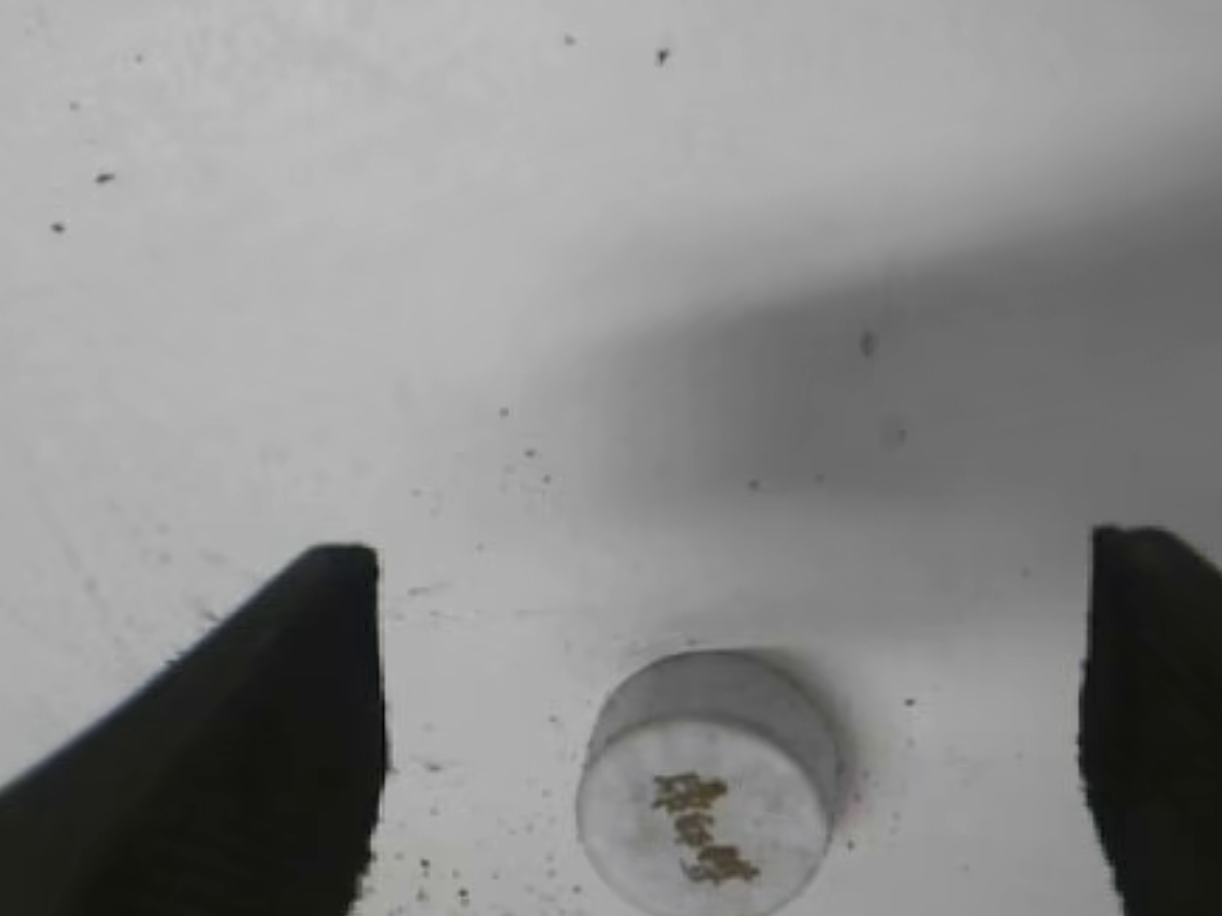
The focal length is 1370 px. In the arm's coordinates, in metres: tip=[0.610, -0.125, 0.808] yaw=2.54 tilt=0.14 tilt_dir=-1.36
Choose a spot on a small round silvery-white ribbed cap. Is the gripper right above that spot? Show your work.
Small round silvery-white ribbed cap: at (709, 774)
Going straight down, the gripper lands at: (761, 489)
Error right in the picture: about -0.005 m
Error up in the picture: about -0.029 m
Picture right, in the arm's axes = (cos(yaw), sin(yaw)) = (cos(2.54), sin(2.54)) = (-0.824, 0.566)
Picture up, in the arm's axes = (-sin(yaw), cos(yaw)) = (-0.566, -0.824)
Move = error right * picture right + error up * picture up = -0.005 * (-0.824, 0.566) + (-0.029) * (-0.566, -0.824) = (0.021, 0.021) m
Target = tip + move = (0.610, -0.125) + (0.021, 0.021) = (0.631, -0.104) m
Distance to move = sqrt(0.021^2 + 0.021^2) = 0.030 m
Lined up (within 0.02 m)? 0.030 >= 0.02, so no
